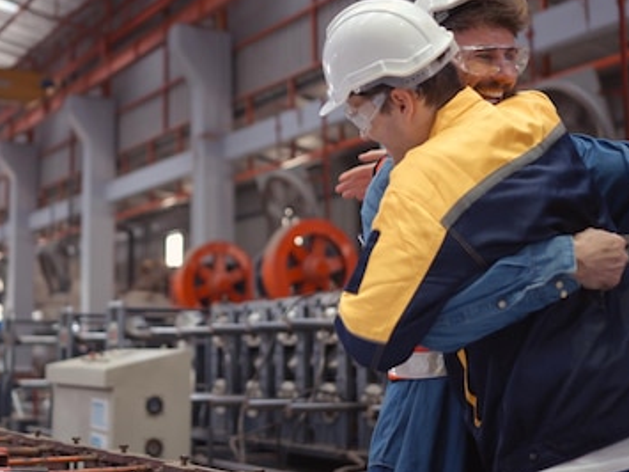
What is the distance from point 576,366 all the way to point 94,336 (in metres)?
8.86

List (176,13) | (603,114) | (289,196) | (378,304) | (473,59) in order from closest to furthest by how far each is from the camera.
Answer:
(378,304)
(473,59)
(603,114)
(289,196)
(176,13)

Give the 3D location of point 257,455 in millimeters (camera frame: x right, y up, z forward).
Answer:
(-529, -2031, 8903)

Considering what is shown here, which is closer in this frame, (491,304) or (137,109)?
(491,304)

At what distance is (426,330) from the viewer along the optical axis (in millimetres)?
1560

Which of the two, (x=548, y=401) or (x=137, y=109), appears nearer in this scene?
(x=548, y=401)

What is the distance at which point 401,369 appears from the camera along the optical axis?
6.90 feet

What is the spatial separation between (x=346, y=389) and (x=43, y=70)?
14.3m

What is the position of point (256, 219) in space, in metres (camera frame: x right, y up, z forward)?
(-1.03, 0.30, 16.89)

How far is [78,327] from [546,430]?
9.90 metres

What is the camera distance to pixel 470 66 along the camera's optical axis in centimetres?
199

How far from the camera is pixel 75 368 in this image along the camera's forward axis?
6887mm

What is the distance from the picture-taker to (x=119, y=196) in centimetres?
1600

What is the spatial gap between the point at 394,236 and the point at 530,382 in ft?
1.12

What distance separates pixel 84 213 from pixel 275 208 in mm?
5281

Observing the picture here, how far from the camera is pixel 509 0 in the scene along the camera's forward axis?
202 cm

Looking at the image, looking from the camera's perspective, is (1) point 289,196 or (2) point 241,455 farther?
(1) point 289,196

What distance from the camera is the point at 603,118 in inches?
293

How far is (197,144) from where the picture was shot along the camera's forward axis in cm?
1331

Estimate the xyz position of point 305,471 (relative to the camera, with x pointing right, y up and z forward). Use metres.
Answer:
(-0.08, -2.04, 8.38)

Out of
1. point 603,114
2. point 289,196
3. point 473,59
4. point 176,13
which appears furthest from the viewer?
point 176,13

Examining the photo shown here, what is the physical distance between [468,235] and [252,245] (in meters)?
15.4

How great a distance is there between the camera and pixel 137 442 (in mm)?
6514
